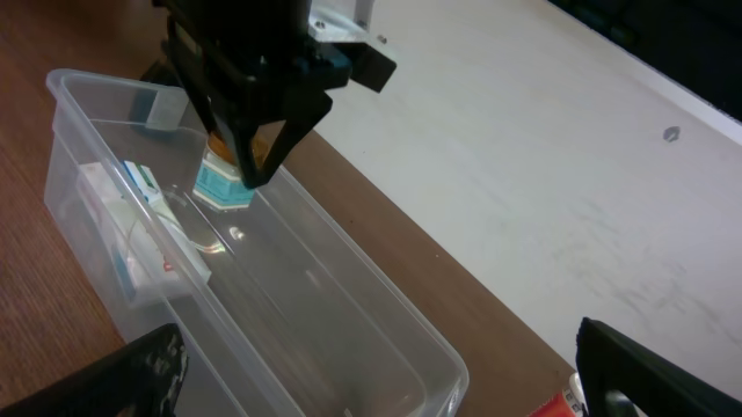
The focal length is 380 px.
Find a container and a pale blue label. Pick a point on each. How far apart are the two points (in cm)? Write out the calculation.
Container: at (313, 342), depth ≈ 31.6 cm
Pale blue label: at (223, 190), depth ≈ 25.2 cm
Difference across the image ≈ 13.5 cm
Depth difference = 31.6 - 25.2 = 6.4 cm
Straight-line distance = √(difference across the image² + depth difference²) = √(13.5² + 6.4²) = 14.9 cm
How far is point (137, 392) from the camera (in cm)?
7.5
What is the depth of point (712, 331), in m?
0.509
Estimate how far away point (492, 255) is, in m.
0.620
